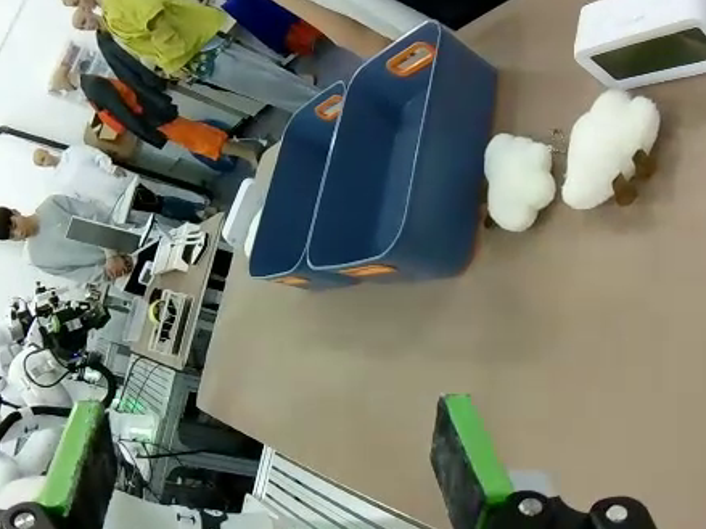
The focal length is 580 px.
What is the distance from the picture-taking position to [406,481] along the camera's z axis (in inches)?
22.23

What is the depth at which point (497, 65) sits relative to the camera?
63.8cm

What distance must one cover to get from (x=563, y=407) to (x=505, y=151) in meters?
0.238

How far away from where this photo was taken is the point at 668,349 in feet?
1.201

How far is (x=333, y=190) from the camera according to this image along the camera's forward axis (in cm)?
71.5

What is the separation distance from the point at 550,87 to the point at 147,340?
2056mm

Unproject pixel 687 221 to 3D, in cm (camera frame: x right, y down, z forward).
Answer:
(24.7, -3.0, 38.0)

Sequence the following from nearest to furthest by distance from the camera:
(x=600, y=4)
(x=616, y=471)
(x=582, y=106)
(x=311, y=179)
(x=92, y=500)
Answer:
1. (x=92, y=500)
2. (x=616, y=471)
3. (x=600, y=4)
4. (x=582, y=106)
5. (x=311, y=179)

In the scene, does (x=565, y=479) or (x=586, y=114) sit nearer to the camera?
(x=565, y=479)

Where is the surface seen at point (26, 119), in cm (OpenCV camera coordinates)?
(-278.9, -123.7, 434.0)

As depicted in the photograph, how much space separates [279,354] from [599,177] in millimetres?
619

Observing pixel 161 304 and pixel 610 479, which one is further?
pixel 161 304

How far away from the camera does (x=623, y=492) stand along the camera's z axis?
360 mm

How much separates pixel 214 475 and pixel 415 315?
2.159m

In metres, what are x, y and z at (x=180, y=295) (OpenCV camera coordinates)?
(-0.637, 0.116, 2.096)

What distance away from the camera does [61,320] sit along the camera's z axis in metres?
1.078

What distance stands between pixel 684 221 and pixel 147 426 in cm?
203.9

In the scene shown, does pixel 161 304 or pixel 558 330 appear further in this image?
pixel 161 304

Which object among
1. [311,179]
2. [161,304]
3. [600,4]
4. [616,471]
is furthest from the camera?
[161,304]

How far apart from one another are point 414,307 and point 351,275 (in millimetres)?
85

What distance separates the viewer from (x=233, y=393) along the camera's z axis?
1038 millimetres

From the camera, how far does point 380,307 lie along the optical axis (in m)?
0.708

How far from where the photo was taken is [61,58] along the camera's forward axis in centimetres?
448.1
